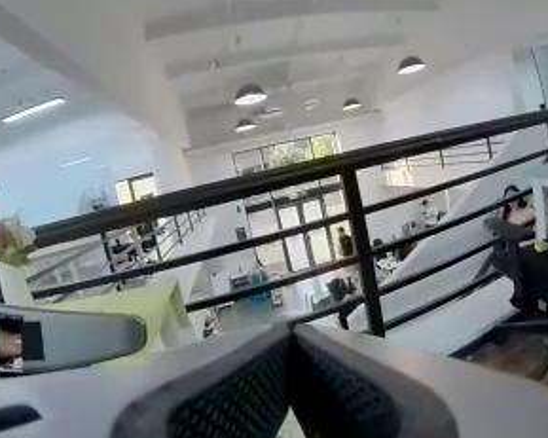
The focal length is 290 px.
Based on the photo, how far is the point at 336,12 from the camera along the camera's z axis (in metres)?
4.124

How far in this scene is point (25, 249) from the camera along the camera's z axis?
584mm

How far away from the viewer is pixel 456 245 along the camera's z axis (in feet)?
9.020

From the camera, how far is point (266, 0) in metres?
3.733

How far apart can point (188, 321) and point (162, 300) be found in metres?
0.201

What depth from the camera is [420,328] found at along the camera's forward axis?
1.267 m

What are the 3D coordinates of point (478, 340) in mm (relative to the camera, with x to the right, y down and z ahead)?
(913, 574, 1088)

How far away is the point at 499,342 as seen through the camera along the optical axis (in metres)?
1.068

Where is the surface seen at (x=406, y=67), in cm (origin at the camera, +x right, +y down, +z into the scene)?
(238.3, -269.2, 438.1)

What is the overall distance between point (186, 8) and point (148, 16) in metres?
0.578

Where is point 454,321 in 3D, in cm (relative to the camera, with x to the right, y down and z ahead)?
(86.2, 51.6, 122.1)

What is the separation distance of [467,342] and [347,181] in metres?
0.907

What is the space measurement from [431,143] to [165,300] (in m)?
1.099

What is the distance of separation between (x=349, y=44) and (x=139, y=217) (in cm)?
605.9

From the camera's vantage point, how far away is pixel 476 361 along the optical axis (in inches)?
40.95

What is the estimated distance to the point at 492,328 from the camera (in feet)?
3.576

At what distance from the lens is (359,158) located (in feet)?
3.260
